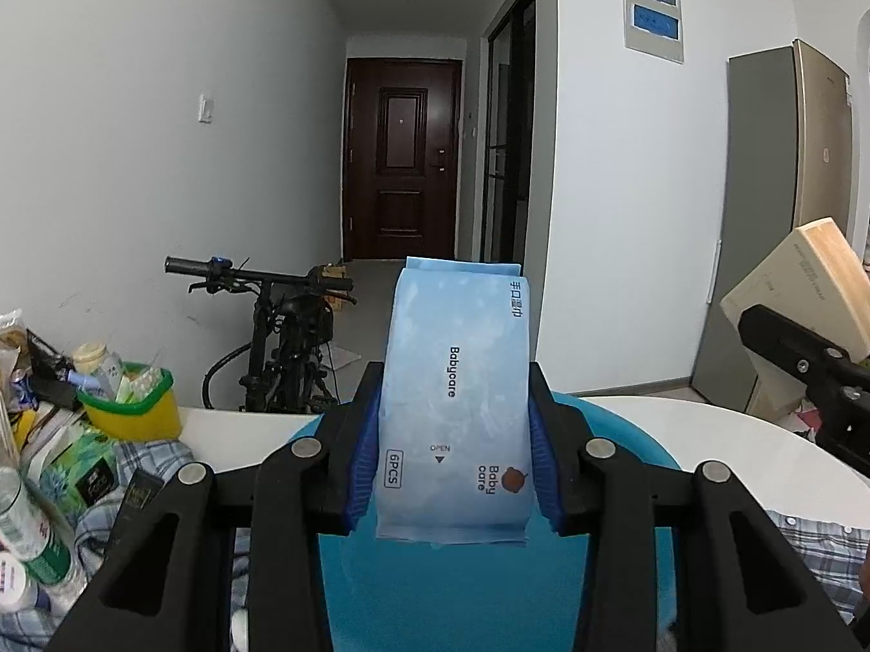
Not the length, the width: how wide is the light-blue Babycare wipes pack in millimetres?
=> roughly 40 millimeters
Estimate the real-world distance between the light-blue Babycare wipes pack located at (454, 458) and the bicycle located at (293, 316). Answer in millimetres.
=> ~1302 millimeters
